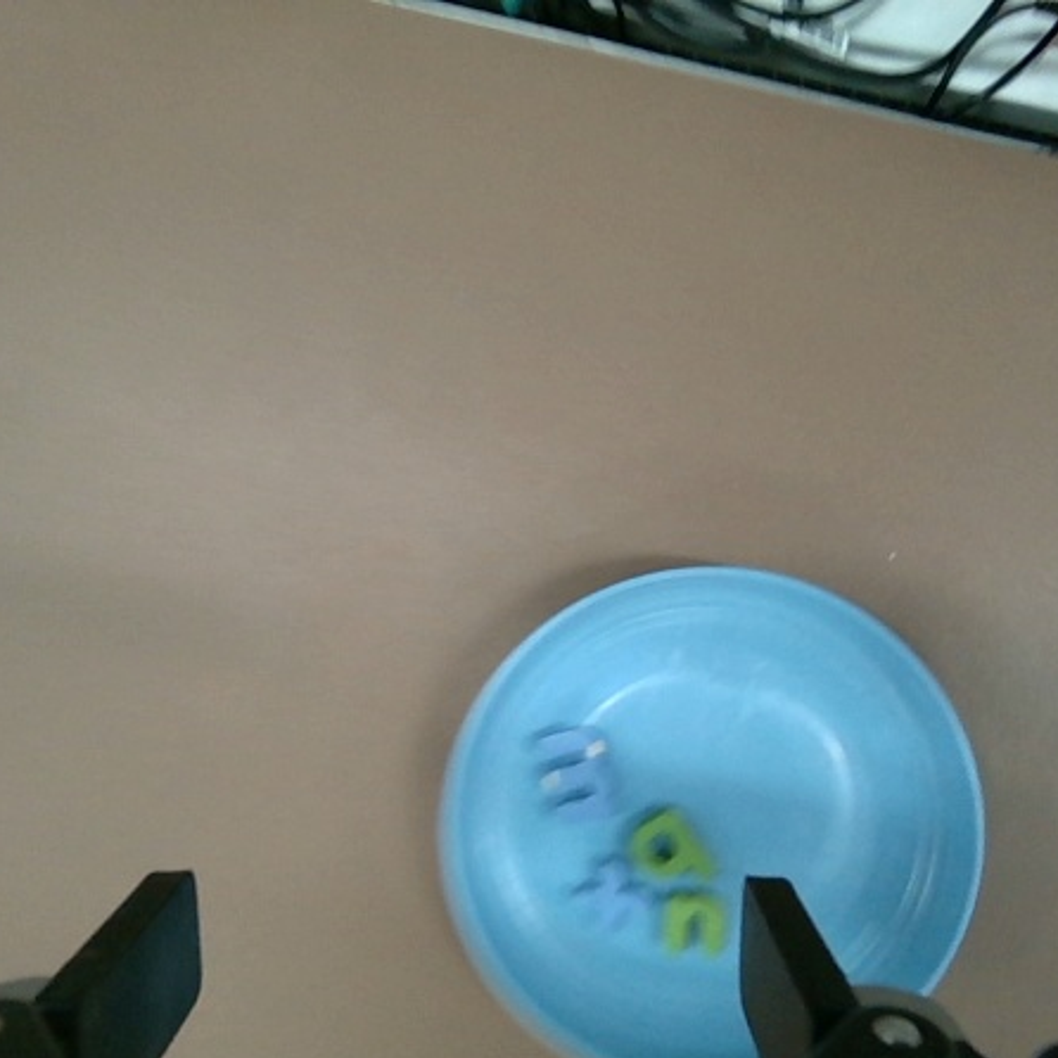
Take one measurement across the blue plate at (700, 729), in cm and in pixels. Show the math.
True size ≈ 20.2 cm
Edges: (471, 951), (941, 693)
Apparent size = √((941 - 471)² + (951 - 693)²) = 536 px
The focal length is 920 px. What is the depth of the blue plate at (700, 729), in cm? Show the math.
Depth = focal length · true size / apparent size = 920 · 20.2 / 536 = 34.7 cm
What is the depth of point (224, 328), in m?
0.377
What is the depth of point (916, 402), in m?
0.360
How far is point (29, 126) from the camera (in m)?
0.381
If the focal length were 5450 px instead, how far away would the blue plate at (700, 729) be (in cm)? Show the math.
Depth = focal length · true size / apparent size = 5450 · 20.2 / 536 = 205.4 cm
